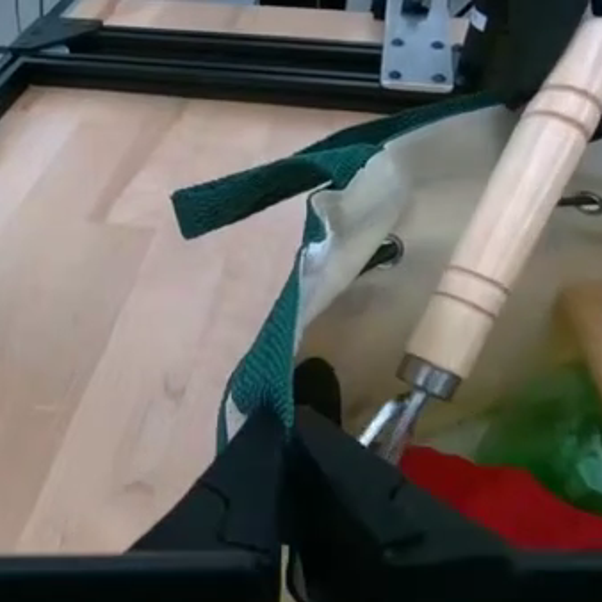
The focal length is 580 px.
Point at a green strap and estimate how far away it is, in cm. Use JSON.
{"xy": [214, 203], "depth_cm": 16.3}
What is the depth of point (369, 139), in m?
0.163
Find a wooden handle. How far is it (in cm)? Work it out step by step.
Position in the image: (563, 113)
Edges: (492, 176), (552, 207)
Apparent span = √((552 − 492)² + (207 − 176)²) = 68 px
Real span ≈ 1.5 cm
Depth = focal length × real span ÷ apparent span = 580 × 1.5 ÷ 68 = 12.8 cm
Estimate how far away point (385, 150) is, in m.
0.153
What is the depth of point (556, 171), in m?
0.134
